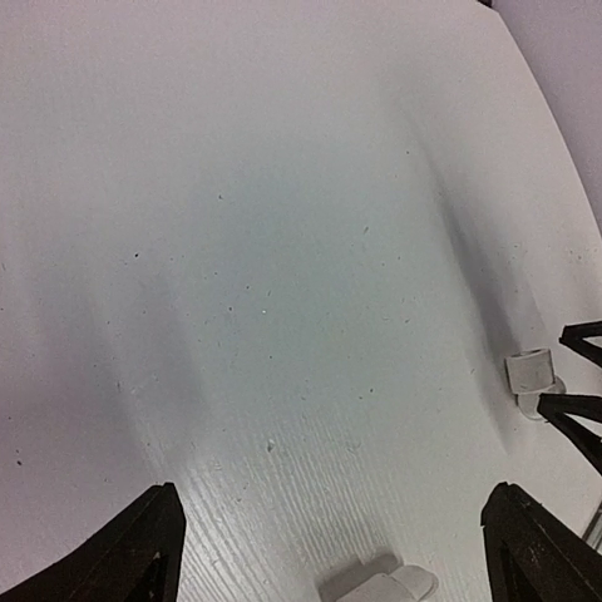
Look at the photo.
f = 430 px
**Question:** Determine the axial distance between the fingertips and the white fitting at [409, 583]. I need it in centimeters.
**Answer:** About 4.4 centimeters

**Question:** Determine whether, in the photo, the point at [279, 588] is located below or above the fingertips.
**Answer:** Below

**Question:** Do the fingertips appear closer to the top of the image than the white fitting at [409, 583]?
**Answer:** Yes

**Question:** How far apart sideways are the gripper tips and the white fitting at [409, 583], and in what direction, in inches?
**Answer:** 1.5 inches right

